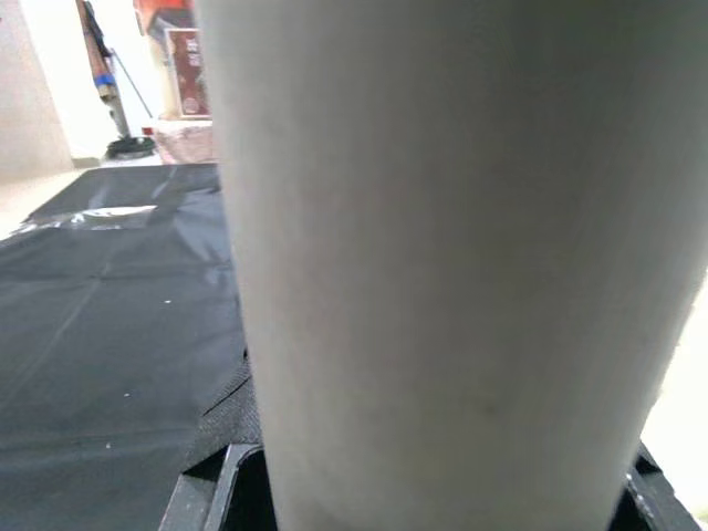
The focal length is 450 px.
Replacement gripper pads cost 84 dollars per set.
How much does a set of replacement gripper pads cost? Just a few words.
84 dollars per set
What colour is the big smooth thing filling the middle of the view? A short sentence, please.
It is grey.
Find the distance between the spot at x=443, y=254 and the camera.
4.3 cm
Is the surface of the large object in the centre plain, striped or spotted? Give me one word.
Plain
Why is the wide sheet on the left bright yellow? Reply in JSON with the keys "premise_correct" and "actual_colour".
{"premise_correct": false, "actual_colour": "black"}
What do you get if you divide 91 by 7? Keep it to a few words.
It's 13
